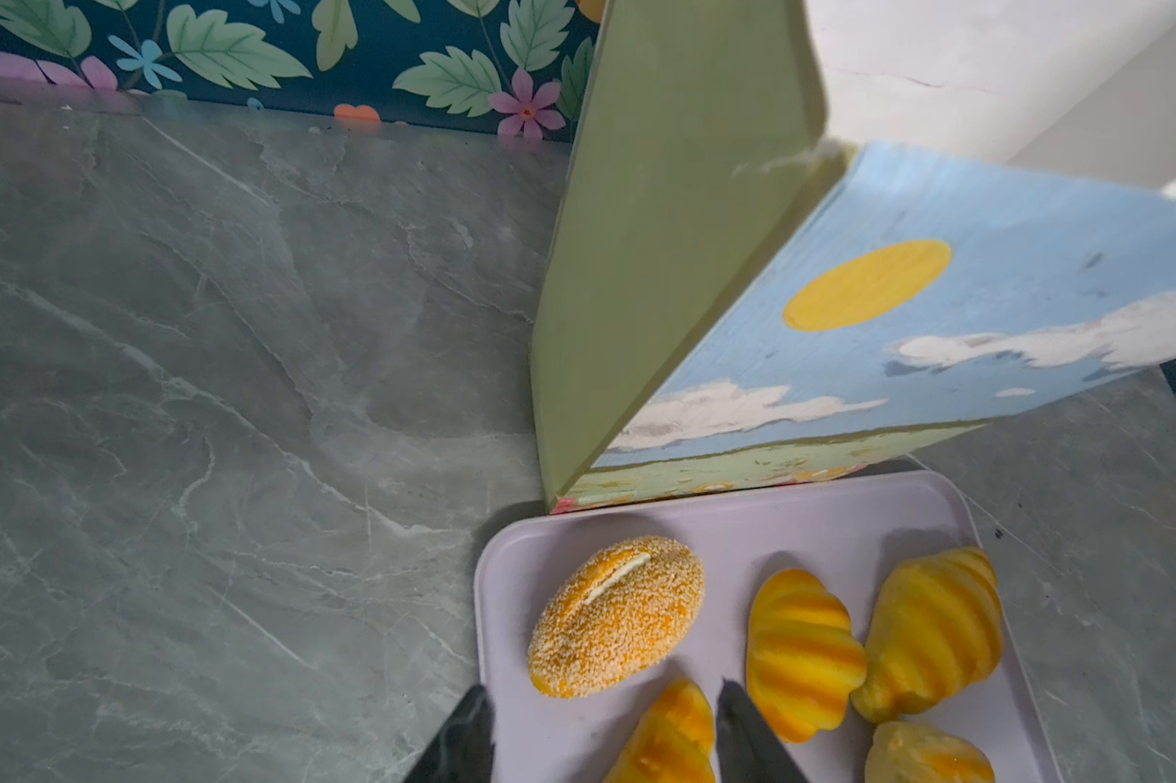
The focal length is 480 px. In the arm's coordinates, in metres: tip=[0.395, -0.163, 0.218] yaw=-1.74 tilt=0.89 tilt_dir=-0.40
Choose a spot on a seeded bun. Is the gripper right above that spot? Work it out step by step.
Seeded bun: pixel (613, 614)
Where the gripper would land: (509, 675)
Gap right in the picture ≈ 0.046 m
Gap up in the picture ≈ 0.027 m
Picture right, in the arm's axes = (cos(yaw), sin(yaw)) = (cos(-1.74), sin(-1.74)) = (-0.168, -0.986)
Picture up, in the arm's axes = (-sin(yaw), cos(yaw)) = (0.986, -0.168)
Move = gap right × picture right + gap up × picture up = 0.046 × (-0.168, -0.986) + 0.027 × (0.986, -0.168) = (0.019, -0.050) m
New position = tip + move = (0.395, -0.163) + (0.019, -0.050) = (0.414, -0.213) m
Distance to move = √(0.019² + (-0.050)²) = 0.053 m
Lined up (within 0.02 m)? 0.053 ≥ 0.02, so no
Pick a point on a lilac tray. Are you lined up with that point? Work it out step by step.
Lilac tray: pixel (804, 513)
Where the gripper would land: (509, 675)
Gap right in the picture ≈ 0.206 m
Gap up in the picture ≈ 0.096 m
Picture right, in the arm's axes = (cos(yaw), sin(yaw)) = (cos(-1.74), sin(-1.74)) = (-0.168, -0.986)
Picture up, in the arm's axes = (-sin(yaw), cos(yaw)) = (0.986, -0.168)
Move = gap right × picture right + gap up × picture up = 0.206 × (-0.168, -0.986) + 0.096 × (0.986, -0.168) = (0.060, -0.219) m
New position = tip + move = (0.395, -0.163) + (0.060, -0.219) = (0.455, -0.382) m
Distance to move = √(0.060² + (-0.219)²) = 0.227 m
Lined up (within 0.02 m)? 0.227 ≥ 0.02, so no
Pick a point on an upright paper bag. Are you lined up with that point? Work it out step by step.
Upright paper bag: pixel (918, 327)
Where the gripper would land: (509, 675)
Gap right in the picture ≈ 0.070 m
Gap up in the picture ≈ 0.077 m
Picture right, in the arm's axes = (cos(yaw), sin(yaw)) = (cos(-1.74), sin(-1.74)) = (-0.168, -0.986)
Picture up, in the arm's axes = (-sin(yaw), cos(yaw)) = (0.986, -0.168)
Move = gap right × picture right + gap up × picture up = 0.070 × (-0.168, -0.986) + 0.077 × (0.986, -0.168) = (0.064, -0.082) m
New position = tip + move = (0.395, -0.163) + (0.064, -0.082) = (0.459, -0.245) m
Distance to move = √(0.064² + (-0.082)²) = 0.104 m
Lined up (within 0.02 m)? 0.104 ≥ 0.02, so no
